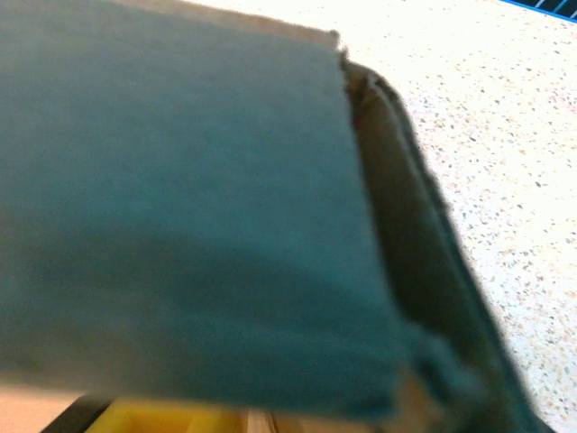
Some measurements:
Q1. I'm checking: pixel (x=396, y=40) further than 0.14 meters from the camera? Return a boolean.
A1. True

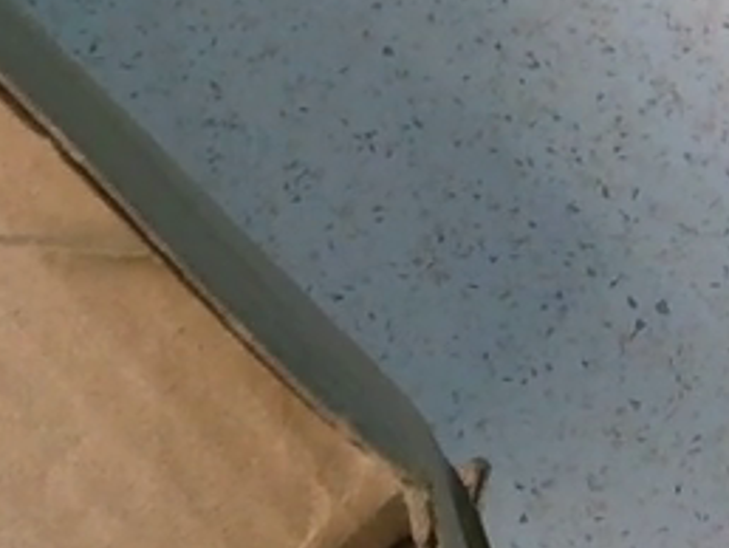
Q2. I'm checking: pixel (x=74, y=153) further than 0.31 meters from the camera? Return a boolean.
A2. False

